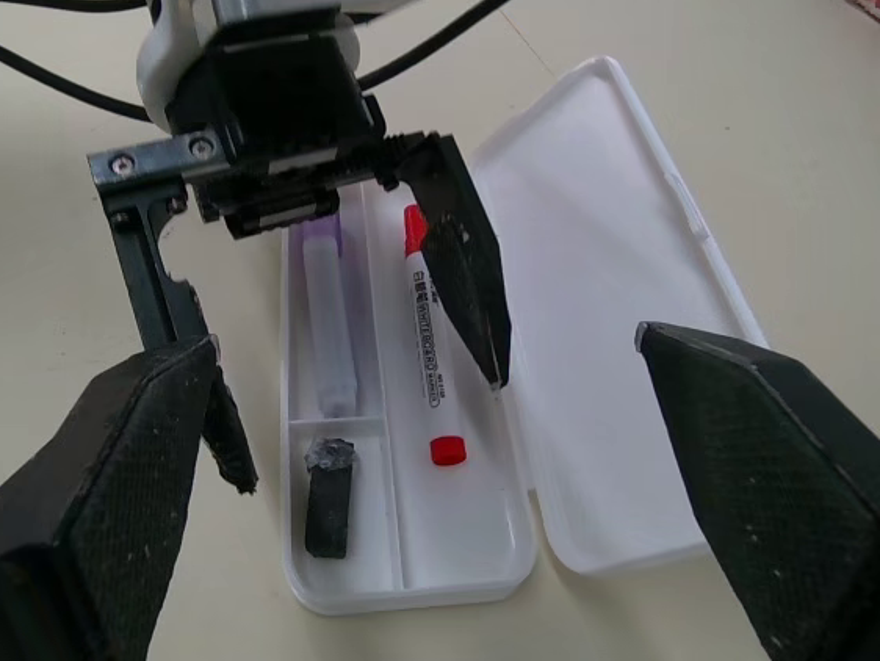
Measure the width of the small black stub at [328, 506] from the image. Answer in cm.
about 1.5 cm

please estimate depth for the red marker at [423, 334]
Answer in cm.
about 26.7 cm

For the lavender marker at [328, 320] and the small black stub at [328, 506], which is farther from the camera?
the lavender marker

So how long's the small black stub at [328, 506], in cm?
about 4.1 cm

